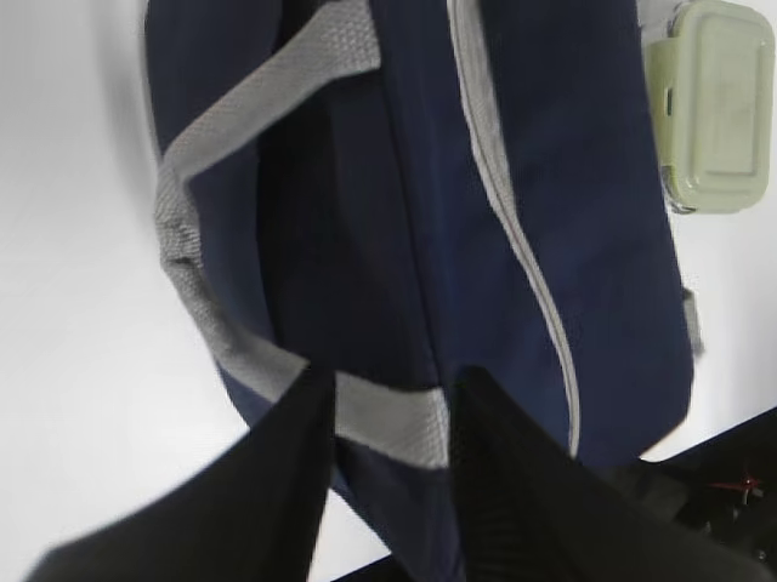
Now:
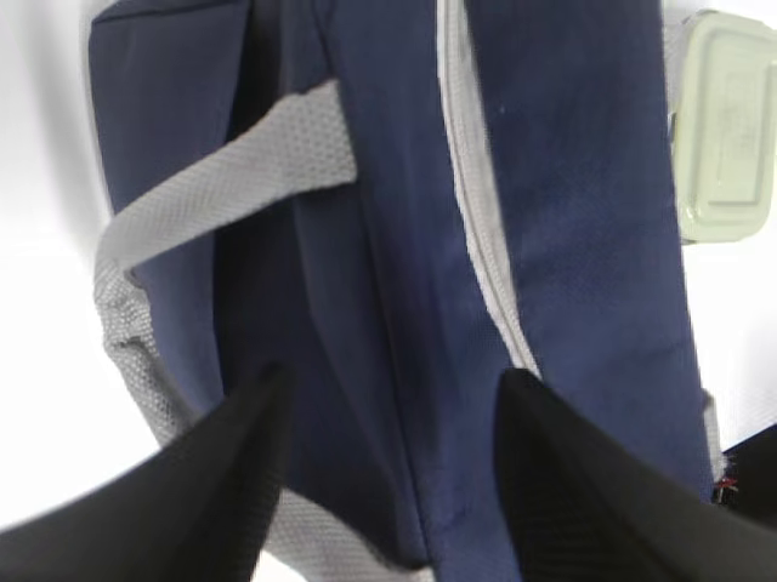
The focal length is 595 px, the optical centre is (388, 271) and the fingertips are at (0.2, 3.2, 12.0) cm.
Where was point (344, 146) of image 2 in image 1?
[371, 38]
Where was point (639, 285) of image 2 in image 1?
[624, 179]
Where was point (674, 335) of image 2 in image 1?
[654, 225]
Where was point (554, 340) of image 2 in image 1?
[548, 229]
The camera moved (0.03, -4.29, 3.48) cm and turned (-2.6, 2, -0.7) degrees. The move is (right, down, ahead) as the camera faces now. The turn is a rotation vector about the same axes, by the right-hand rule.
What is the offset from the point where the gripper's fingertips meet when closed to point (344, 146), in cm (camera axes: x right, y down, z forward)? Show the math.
Same point in image 1: (371, 38)
Lens distortion: small
With the camera's turn undone = (371, 38) rotated by (2.6, -2, 0.7) degrees = (353, 6)
Shift in y = 6 - 146 = -140 px
Pixels from centre = 6 - 271 = -265 px
Depth = (focal length * move down - pixels from centre * move ahead) / shift = (595 * (-4.29) - (-265) * 3.48) / (-140) = (-2552.55 - (-922.2)) / (-140) = -1630.35 / (-140) = 11.6 cm
Right of the camera = (x - centre x) * depth / focal length = (344 - 388) * 11.6 / 595 = -0.9 cm
Down from the camera = (y - centre y) * depth / focal length = (146 - 271) * 11.6 / 595 = -2.4 cm
Offset = (right, down, depth) - fingertips = (-0.9, -2.4, 11.6) - (0.2, 3.2, 12.0) = (-1.1, -5.6, -0.4) cm
Would closing now pinch that exact spot? no
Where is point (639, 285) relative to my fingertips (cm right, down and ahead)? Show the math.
Same point in image 1: (624, 179)
Lens distortion: small
With the camera's turn undone = (624, 179) rotated by (2.6, -2, 0.7) degrees = (603, 155)
Shift in y = 155 - 285 = -130 px
Pixels from centre = 155 - 271 = -116 px
Depth = (focal length * move down - pixels from centre * move ahead) / shift = (595 * (-4.29) - (-116) * 3.48) / (-130) = (-2552.55 - (-403.68)) / (-130) = -2148.87 / (-130) = 16.5 cm
Right of the camera = (x - centre x) * depth / focal length = (639 - 388) * 16.5 / 595 = 7.0 cm
Down from the camera = (y - centre y) * depth / focal length = (285 - 271) * 16.5 / 595 = 0.4 cm
Offset = (right, down, depth) - fingertips = (7.0, 0.4, 16.5) - (0.2, 3.2, 12.0) = (6.8, -2.8, 4.5) cm
Would closing now pinch that exact spot? no
